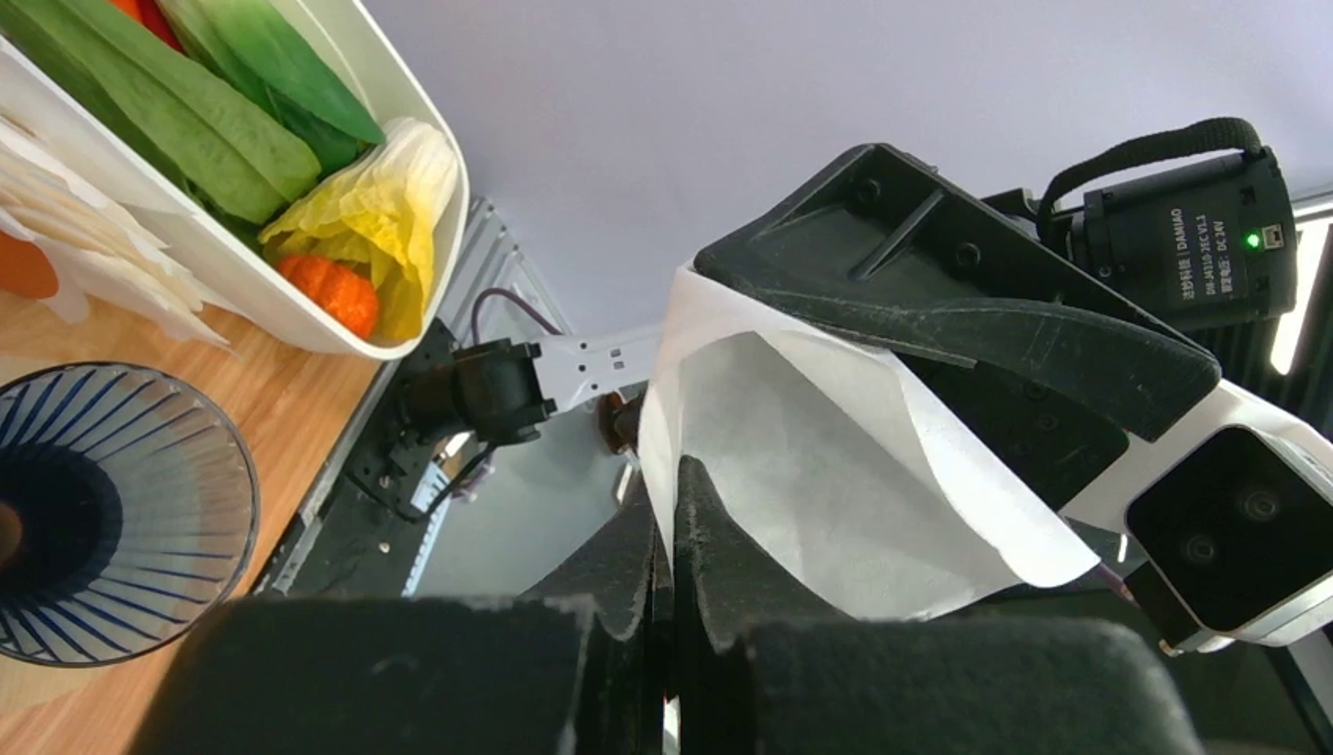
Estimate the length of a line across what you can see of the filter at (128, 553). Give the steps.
True size ≈ 9.5 cm
Endpoints: (128, 365), (128, 656)
Apparent size = 656 - 365 = 291 px
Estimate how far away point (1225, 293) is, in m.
0.210
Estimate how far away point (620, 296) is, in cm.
91.9
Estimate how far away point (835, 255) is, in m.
0.152
